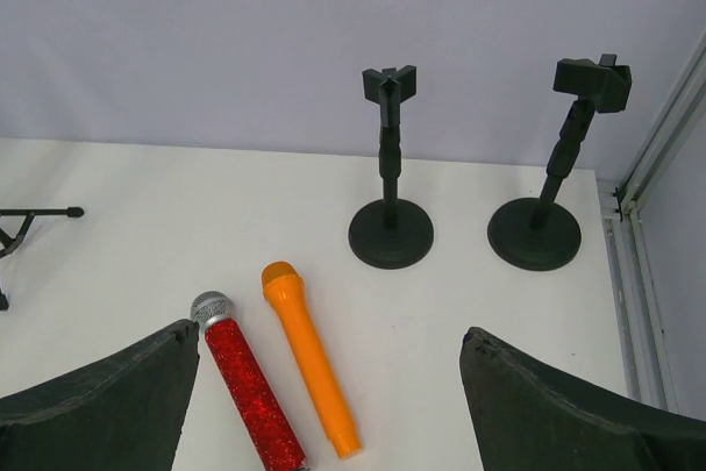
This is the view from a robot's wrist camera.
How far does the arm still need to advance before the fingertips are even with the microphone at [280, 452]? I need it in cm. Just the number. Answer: 6.4
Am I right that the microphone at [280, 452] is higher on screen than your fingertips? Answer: no
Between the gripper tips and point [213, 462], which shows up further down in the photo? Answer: point [213, 462]
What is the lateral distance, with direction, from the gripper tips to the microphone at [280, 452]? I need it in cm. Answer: 4.8 to the left
